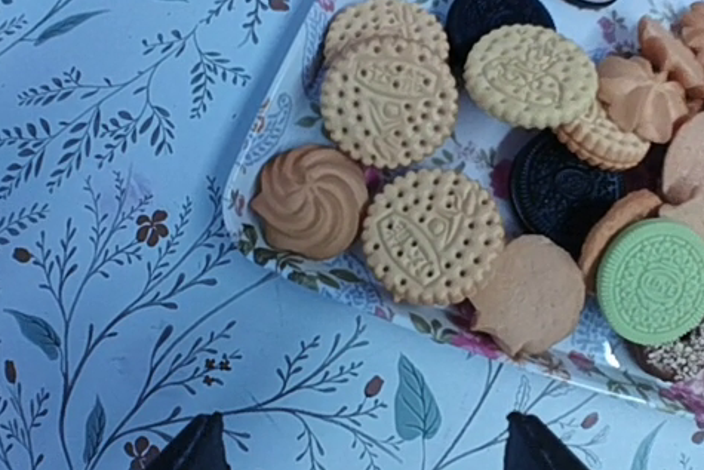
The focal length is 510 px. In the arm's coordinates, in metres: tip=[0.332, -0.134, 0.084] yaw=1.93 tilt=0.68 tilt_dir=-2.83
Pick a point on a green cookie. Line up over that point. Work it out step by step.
Green cookie: pixel (657, 270)
Where the gripper would land: (359, 381)
Gap right in the picture ≈ 0.101 m
Gap up in the picture ≈ 0.035 m
Picture right, in the arm's axes = (cos(yaw), sin(yaw)) = (cos(1.93), sin(1.93)) = (-0.352, 0.936)
Picture up, in the arm's axes = (-sin(yaw), cos(yaw)) = (-0.936, -0.352)
Move = gap right × picture right + gap up × picture up = 0.101 × (-0.352, 0.936) + 0.035 × (-0.936, -0.352) = (-0.068, 0.082) m
Goal = tip + move = (0.332, -0.134) + (-0.068, 0.082) = (0.264, -0.052) m
Distance to move = √((-0.068)² + 0.082²) = 0.107 m
Lined up before moving (within 0.02 m)? 0.107 ≥ 0.02, so no
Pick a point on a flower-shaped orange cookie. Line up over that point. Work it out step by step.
Flower-shaped orange cookie: pixel (643, 103)
Where the gripper would land: (359, 381)
Gap right in the picture ≈ 0.104 m
Gap up in the picture ≈ 0.095 m
Picture right, in the arm's axes = (cos(yaw), sin(yaw)) = (cos(1.93), sin(1.93)) = (-0.352, 0.936)
Picture up, in the arm's axes = (-sin(yaw), cos(yaw)) = (-0.936, -0.352)
Move = gap right × picture right + gap up × picture up = 0.104 × (-0.352, 0.936) + 0.095 × (-0.936, -0.352) = (-0.126, 0.064) m
Goal = tip + move = (0.332, -0.134) + (-0.126, 0.064) = (0.206, -0.070) m
Distance to move = √((-0.126)² + 0.064²) = 0.141 m
Lined up before moving (within 0.02 m)? 0.141 ≥ 0.02, so no
